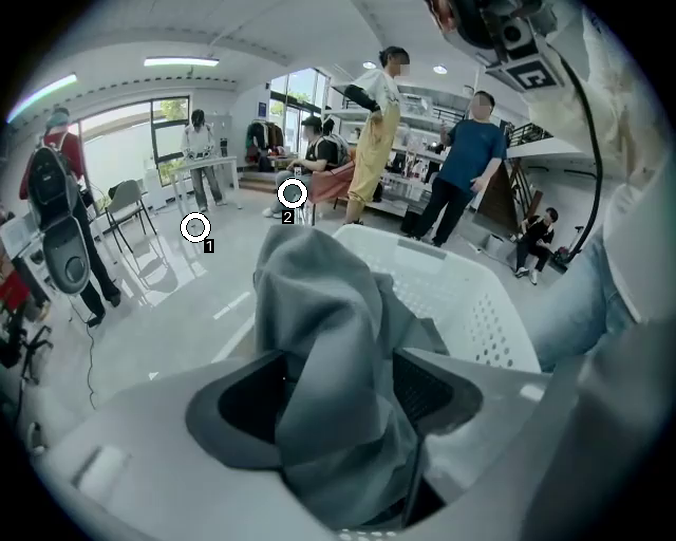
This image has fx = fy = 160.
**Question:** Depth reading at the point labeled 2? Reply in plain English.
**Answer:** Depth: 1.60 m.

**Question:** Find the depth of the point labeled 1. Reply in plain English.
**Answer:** Around 1.58 m.

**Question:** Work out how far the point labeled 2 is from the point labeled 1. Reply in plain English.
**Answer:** Estimated: 1.34 m.

